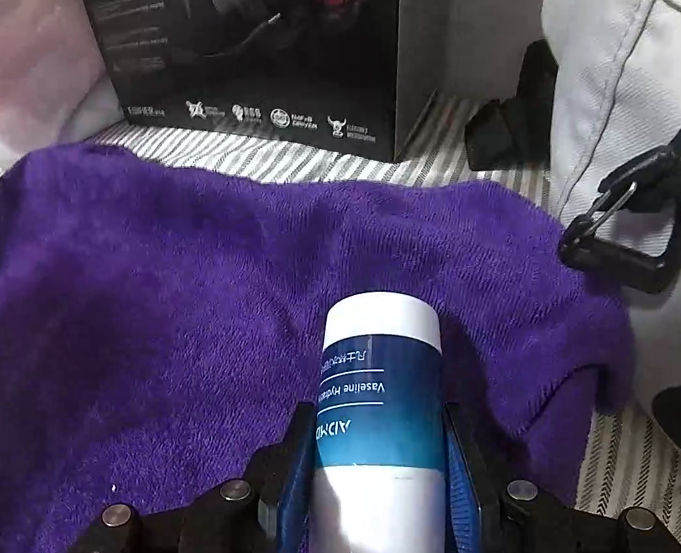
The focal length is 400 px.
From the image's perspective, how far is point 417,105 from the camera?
0.205 meters

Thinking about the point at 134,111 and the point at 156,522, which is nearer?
the point at 156,522

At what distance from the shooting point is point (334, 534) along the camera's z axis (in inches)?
3.08

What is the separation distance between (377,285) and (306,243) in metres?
0.029

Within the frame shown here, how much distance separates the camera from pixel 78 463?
4.74 inches

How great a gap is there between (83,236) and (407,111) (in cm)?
18.5

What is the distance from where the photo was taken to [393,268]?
0.127m

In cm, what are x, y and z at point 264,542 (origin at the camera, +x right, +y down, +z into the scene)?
(-1.6, 5.0, 6.3)

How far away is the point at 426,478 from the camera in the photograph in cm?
8.3

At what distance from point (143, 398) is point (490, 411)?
0.125 metres

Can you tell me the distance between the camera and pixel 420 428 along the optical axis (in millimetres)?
90

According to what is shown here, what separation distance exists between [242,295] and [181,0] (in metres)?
0.160

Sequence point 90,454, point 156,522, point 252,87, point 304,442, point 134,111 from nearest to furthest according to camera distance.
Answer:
point 156,522, point 304,442, point 90,454, point 252,87, point 134,111

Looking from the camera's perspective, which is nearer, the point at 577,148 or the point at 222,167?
the point at 577,148

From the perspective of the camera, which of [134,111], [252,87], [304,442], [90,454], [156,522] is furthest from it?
[134,111]

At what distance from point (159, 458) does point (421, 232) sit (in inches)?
4.69

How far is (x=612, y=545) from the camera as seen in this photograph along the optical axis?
5.2 cm

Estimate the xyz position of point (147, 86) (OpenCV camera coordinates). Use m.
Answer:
(-0.130, -0.127, 0.223)

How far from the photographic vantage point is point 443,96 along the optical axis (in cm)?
24.5

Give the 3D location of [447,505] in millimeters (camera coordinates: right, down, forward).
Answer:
(25, 55, 84)

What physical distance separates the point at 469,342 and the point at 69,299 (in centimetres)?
18.2

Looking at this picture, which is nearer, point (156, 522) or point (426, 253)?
point (156, 522)

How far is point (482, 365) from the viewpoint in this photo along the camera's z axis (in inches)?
4.77
